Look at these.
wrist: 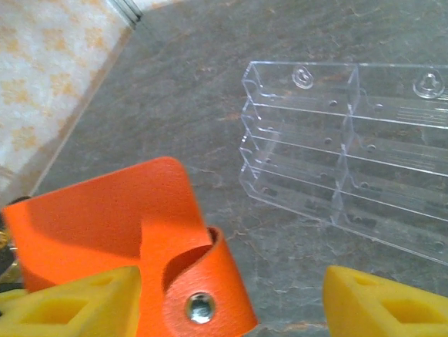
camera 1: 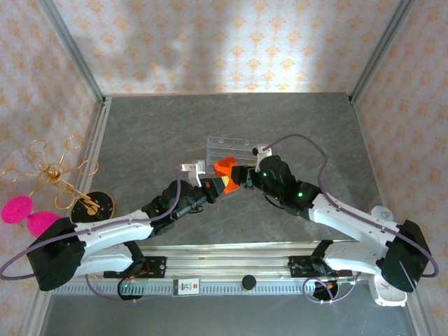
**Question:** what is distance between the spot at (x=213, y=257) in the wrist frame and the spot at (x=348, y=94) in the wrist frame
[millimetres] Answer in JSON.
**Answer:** {"value_mm": 197}

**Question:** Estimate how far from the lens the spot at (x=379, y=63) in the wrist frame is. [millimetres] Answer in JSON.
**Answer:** {"value_mm": 333}

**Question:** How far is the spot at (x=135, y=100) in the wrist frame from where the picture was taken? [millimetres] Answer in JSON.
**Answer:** {"value_mm": 550}

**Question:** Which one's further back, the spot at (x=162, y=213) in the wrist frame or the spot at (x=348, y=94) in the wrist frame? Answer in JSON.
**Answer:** {"value": "spot at (x=348, y=94) in the wrist frame"}

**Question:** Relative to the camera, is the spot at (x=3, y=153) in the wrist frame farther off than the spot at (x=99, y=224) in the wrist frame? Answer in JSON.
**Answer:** {"value": true}

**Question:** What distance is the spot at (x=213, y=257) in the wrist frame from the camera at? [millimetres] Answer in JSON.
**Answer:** {"value_mm": 101}

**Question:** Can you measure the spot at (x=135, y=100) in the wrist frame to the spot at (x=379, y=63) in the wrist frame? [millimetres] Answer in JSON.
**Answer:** {"value_mm": 402}

